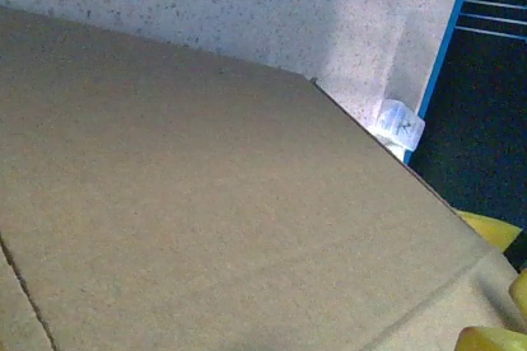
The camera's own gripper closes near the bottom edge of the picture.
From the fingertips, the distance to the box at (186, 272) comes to 3 cm.
